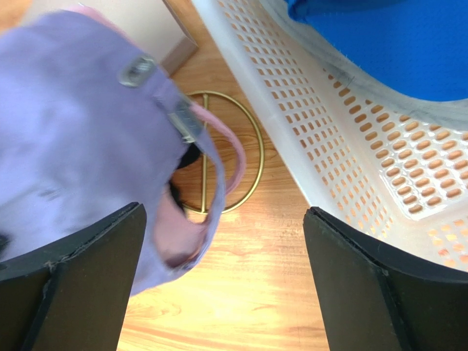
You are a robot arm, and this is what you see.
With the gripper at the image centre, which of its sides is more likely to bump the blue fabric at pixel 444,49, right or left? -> Right
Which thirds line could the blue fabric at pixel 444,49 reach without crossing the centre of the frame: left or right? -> Right
